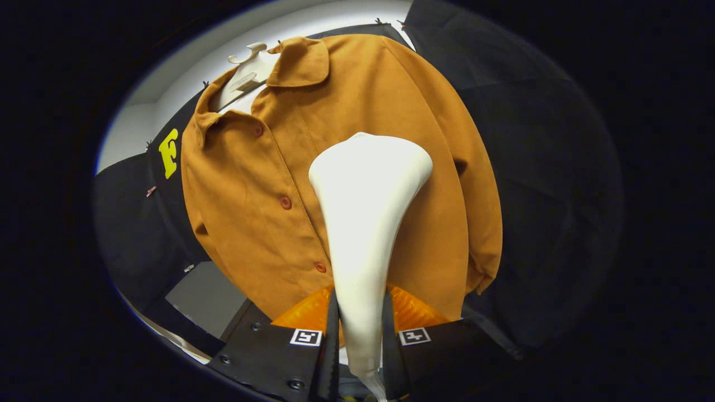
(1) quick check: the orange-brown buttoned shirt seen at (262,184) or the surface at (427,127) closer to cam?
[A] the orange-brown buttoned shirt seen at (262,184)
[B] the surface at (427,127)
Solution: [B] the surface at (427,127)
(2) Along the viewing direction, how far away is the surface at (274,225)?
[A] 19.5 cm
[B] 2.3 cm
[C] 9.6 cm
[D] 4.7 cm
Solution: [A] 19.5 cm
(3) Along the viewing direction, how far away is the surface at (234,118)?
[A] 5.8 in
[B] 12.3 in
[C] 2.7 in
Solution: [A] 5.8 in
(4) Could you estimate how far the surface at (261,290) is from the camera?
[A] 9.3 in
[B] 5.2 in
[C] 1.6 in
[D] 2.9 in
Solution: [A] 9.3 in
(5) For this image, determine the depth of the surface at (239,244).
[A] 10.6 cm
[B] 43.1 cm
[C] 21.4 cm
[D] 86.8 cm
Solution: [C] 21.4 cm
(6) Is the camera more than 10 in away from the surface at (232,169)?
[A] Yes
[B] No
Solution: [B] No
